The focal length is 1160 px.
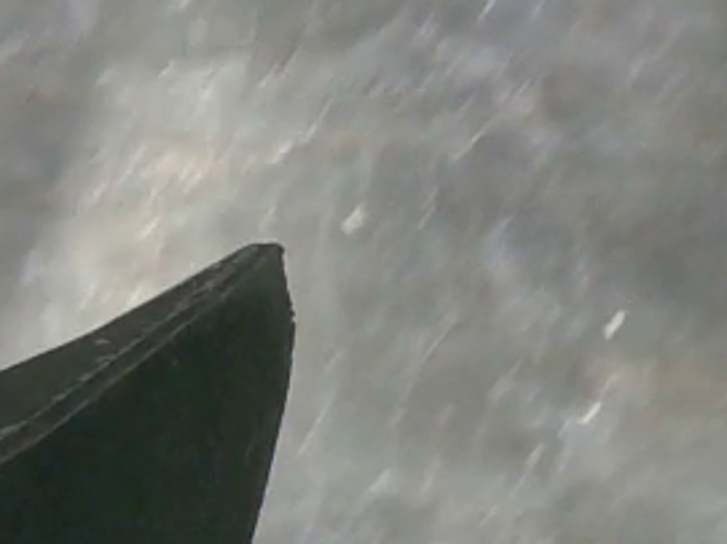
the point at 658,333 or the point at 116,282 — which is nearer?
the point at 658,333

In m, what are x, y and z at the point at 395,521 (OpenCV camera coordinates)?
(0.010, 0.063, 0.312)

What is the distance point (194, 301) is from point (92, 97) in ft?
0.656

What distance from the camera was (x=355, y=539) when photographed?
0.314 metres

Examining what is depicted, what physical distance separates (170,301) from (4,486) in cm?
4.0

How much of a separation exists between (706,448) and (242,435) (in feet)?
0.622

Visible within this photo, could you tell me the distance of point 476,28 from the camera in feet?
0.975

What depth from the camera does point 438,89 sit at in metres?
0.300

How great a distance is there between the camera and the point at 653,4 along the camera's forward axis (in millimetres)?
289

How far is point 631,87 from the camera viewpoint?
0.292 m

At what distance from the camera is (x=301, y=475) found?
1.032ft

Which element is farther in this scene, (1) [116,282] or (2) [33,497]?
(1) [116,282]

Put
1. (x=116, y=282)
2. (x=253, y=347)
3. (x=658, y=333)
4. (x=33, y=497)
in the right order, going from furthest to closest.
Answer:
(x=116, y=282), (x=658, y=333), (x=253, y=347), (x=33, y=497)

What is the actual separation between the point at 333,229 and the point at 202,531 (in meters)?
0.184

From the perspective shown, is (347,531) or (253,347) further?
(347,531)

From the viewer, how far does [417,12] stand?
29.9cm

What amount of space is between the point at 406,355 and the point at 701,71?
0.347 feet

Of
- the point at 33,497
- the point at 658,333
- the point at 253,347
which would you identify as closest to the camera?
the point at 33,497

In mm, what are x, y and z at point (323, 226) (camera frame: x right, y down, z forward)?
(-9, -12, 308)

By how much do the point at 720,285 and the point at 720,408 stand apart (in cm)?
3.2

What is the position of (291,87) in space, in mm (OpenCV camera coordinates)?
(-18, -48, 307)

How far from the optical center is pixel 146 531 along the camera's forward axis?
0.377ft

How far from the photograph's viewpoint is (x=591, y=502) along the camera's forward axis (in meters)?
0.303
